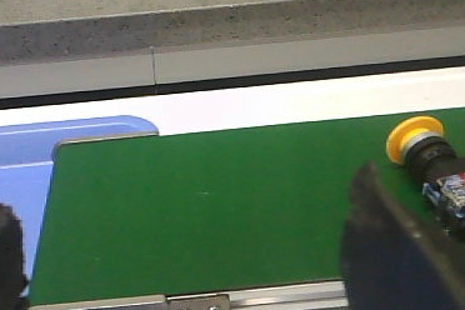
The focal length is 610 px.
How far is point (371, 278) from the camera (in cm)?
10.4
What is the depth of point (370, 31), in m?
0.61
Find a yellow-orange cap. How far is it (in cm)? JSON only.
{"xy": [420, 124], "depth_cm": 40.6}
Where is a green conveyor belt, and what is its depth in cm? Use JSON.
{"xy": [228, 210], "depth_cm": 38.3}
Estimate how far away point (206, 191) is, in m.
0.40
